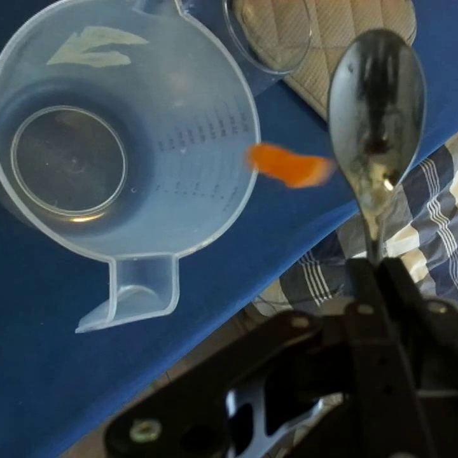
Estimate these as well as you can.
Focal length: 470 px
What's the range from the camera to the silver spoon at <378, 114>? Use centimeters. 16 cm
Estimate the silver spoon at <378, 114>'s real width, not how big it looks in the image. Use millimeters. 32 mm
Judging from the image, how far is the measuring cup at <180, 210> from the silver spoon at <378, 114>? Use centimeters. 18 cm
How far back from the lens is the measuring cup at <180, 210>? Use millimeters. 308 mm
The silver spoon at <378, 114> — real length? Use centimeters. 7 cm
